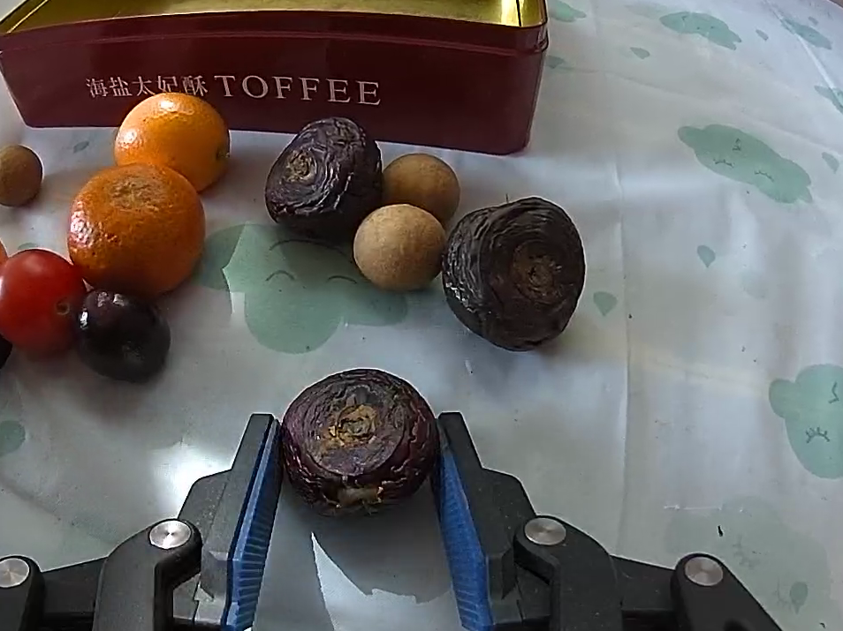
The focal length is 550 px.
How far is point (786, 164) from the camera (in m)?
0.190
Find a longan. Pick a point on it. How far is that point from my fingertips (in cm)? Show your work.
Where the fingertips would meet: at (359, 442), depth ≈ 12.9 cm
Longan: at (421, 190), depth ≈ 15.4 cm
Ahead = object depth - fingertip depth = 15.4 - 12.9 = 2.5 cm
Right of the fingertips ≈ 1.8 cm
Down from the fingertips ≈ -6.6 cm
Total distance = sqrt(ahead^2 + right^2 + down^2) = sqrt(2.5^2 + 1.8^2 + (-6.6)^2) = 7.3 cm
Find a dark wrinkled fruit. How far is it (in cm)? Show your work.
Position in the image: (360, 441)
Opposite edges: (284, 443), (437, 434)
Size in pixels = sqrt((437 - 284)^2 + (443 - 434)^2) = 153 px
True size ≈ 3.2 cm
Depth = focal length * true size / size in pixels = 550 * 3.2 / 153 = 11.5 cm
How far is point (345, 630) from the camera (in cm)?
10.3
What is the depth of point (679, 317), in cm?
14.6
